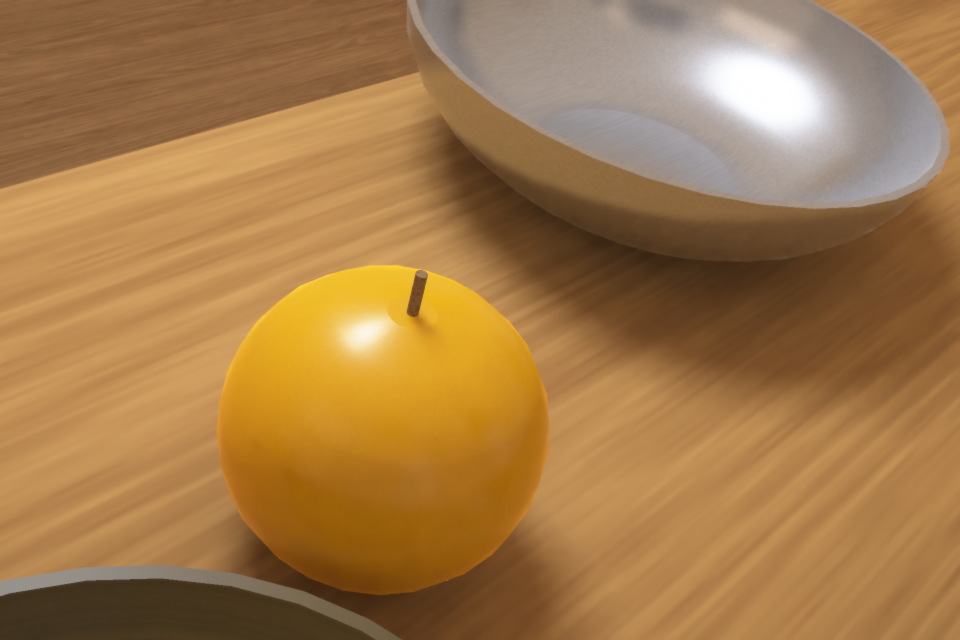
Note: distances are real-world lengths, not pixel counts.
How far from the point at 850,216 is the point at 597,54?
0.167m

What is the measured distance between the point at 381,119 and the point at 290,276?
104mm

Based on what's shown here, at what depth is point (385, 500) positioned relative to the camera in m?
0.211

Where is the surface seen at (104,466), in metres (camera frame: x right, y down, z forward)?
(-0.089, 0.035, 0.262)

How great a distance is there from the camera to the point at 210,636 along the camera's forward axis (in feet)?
0.680

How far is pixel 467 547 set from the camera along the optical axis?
0.224 metres

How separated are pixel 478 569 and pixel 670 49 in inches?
11.09

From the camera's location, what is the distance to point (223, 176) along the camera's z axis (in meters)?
0.362

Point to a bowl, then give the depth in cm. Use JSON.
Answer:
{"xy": [685, 118], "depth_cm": 45.6}

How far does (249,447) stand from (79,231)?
5.43 inches

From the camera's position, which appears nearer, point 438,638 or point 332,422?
point 332,422

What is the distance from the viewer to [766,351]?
1.164 feet

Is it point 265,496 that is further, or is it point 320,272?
point 320,272

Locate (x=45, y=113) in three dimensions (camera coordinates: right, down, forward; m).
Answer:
(-0.719, -0.342, 1.832)

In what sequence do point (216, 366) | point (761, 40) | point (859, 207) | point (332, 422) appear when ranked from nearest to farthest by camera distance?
point (332, 422)
point (216, 366)
point (859, 207)
point (761, 40)

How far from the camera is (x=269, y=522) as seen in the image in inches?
8.72

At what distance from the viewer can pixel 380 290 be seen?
0.229 metres

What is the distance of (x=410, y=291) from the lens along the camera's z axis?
0.230 metres
